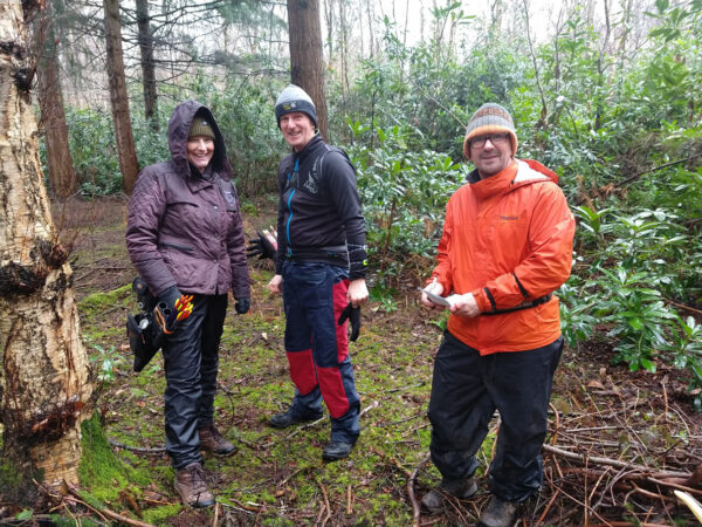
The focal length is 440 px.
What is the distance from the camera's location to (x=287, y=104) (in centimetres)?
276

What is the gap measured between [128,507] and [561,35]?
7517 mm

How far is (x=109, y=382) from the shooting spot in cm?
377

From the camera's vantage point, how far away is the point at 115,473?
2.38 metres

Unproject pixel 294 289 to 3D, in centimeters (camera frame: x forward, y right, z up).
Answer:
(296, -38, -18)

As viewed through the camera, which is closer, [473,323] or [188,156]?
[473,323]

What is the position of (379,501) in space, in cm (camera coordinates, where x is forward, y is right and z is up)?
(260, 17, -139)

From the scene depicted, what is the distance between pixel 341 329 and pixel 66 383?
1.52 metres

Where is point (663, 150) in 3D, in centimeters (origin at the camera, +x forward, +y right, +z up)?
(580, 409, 147)

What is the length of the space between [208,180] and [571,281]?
11.1ft

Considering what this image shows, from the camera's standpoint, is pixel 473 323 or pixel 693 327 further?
pixel 693 327

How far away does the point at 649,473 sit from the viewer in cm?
223

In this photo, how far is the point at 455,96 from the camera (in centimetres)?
965

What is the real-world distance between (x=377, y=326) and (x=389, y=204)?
1638mm

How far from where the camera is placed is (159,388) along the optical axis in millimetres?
3881

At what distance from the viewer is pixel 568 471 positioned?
2.43 meters

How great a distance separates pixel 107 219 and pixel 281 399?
26.2 ft

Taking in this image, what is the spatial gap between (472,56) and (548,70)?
2.56 meters

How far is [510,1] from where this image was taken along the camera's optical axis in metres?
16.3

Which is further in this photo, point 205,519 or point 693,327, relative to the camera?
point 693,327

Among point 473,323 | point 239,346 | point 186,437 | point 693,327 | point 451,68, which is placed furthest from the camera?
point 451,68

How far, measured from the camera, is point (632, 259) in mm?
3992

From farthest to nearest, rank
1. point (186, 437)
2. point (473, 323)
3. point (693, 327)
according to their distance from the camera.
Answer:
point (693, 327) > point (186, 437) > point (473, 323)
